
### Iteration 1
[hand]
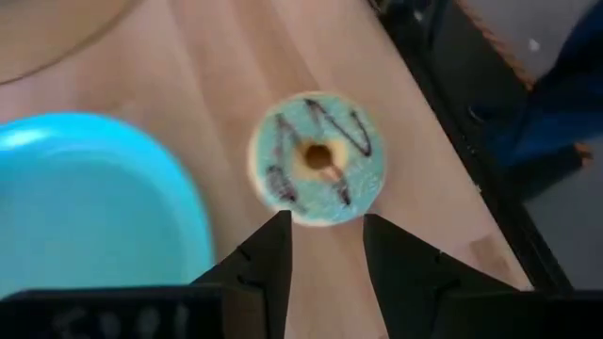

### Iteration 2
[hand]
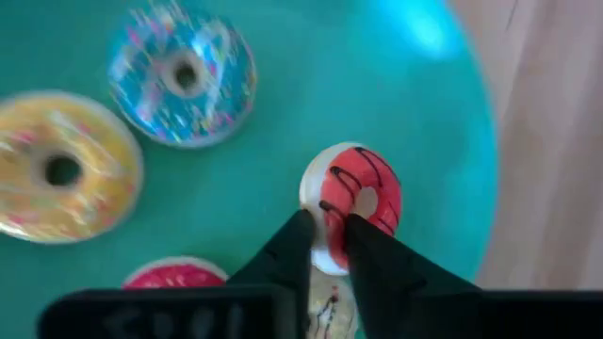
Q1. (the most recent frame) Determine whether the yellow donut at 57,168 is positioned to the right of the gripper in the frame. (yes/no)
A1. No

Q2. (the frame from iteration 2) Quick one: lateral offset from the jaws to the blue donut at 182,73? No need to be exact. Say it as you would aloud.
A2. Left six centimetres

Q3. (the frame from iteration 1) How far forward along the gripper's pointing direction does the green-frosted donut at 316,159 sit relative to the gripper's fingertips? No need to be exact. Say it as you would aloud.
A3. Nine centimetres

